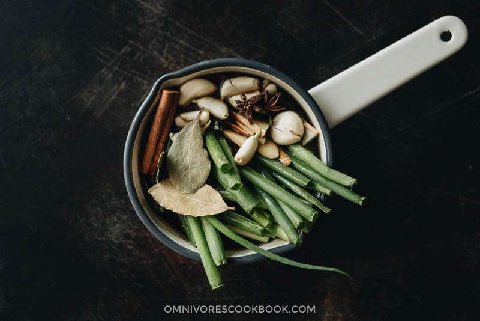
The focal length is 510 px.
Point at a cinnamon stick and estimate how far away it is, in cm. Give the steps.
Pixel: (157, 129)
Edge pixels: (143, 173), (170, 90)
Size in pixels = sqrt((170 - 143)**2 + (173 - 90)**2) = 87 px
Actual size ~ 7.1 cm
Distance = focal length * actual size / size in pixels = 510 * 7.1 / 87 = 41.6 cm
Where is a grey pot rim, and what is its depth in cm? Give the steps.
Pixel: (143, 113)
Edge pixels: (139, 216), (287, 76)
Size in pixels = sqrt((287 - 139)**2 + (216 - 76)**2) = 204 px
Actual size ~ 16.0 cm
Distance = focal length * actual size / size in pixels = 510 * 16.0 / 204 = 40.0 cm
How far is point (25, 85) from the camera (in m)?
0.484
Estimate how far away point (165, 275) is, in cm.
48.6
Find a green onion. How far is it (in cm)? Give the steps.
Pixel: (264, 252)
Edge pixels: (206, 217), (350, 278)
Size in pixels = sqrt((350 - 206)**2 + (278 - 217)**2) = 156 px
Actual size ~ 12.4 cm
Distance = focal length * actual size / size in pixels = 510 * 12.4 / 156 = 40.5 cm
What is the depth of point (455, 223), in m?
0.497
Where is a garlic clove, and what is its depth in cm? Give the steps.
Pixel: (238, 86)
Edge pixels: (220, 90), (259, 81)
Size in pixels = sqrt((259 - 220)**2 + (90 - 81)**2) = 40 px
Actual size ~ 3.3 cm
Distance = focal length * actual size / size in pixels = 510 * 3.3 / 40 = 42.1 cm
